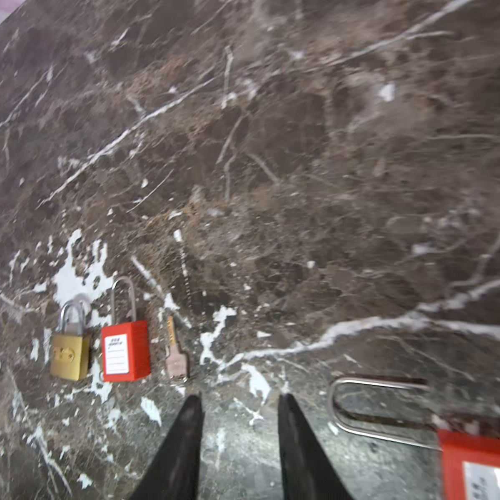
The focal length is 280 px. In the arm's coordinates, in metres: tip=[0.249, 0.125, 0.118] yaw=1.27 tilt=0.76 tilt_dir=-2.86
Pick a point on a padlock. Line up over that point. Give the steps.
Padlock: pixel (125, 339)
Where the gripper would land: (310, 351)
Gap right in the picture ~ -0.154 m
Gap up in the picture ~ 0.001 m
Picture right, in the arm's axes = (cos(yaw), sin(yaw)) = (cos(1.27), sin(1.27)) = (0.296, 0.955)
Picture up, in the arm's axes = (-sin(yaw), cos(yaw)) = (-0.955, 0.296)
Move = gap right * picture right + gap up * picture up = -0.154 * (0.296, 0.955) + 0.001 * (-0.955, 0.296) = (-0.047, -0.147) m
Target = tip + move = (0.249, 0.125) + (-0.047, -0.147) = (0.202, -0.022) m
Length of the move = sqrt((-0.047)**2 + (-0.147)**2) = 0.154 m
Lined up already (within 0.02 m)? 0.154 >= 0.02, so no
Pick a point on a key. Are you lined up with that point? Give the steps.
Key: pixel (178, 358)
Where the gripper would land: (310, 351)
Gap right in the picture ~ -0.111 m
Gap up in the picture ~ -0.013 m
Picture right, in the arm's axes = (cos(yaw), sin(yaw)) = (cos(1.27), sin(1.27)) = (0.296, 0.955)
Picture up, in the arm's axes = (-sin(yaw), cos(yaw)) = (-0.955, 0.296)
Move = gap right * picture right + gap up * picture up = -0.111 * (0.296, 0.955) + (-0.013) * (-0.955, 0.296) = (-0.020, -0.110) m
Target = tip + move = (0.249, 0.125) + (-0.020, -0.110) = (0.229, 0.015) m
Length of the move = sqrt((-0.020)**2 + (-0.110)**2) = 0.112 m
Lined up (within 0.02 m)? 0.112 >= 0.02, so no
